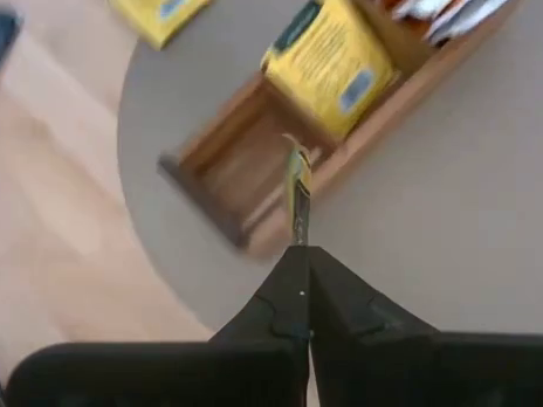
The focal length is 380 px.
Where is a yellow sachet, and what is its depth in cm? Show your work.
Location: (325, 62)
Edge pixels: (293, 22), (375, 97)
Size in the image = sqrt((375 - 293)^2 + (97 - 22)^2) = 111 px
Actual size ≈ 7.2 cm
Depth = focal length * actual size / size in the image = 380 * 7.2 / 111 = 24.6 cm
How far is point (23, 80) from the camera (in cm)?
31.5
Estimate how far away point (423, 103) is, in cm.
26.2
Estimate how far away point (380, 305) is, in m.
0.070
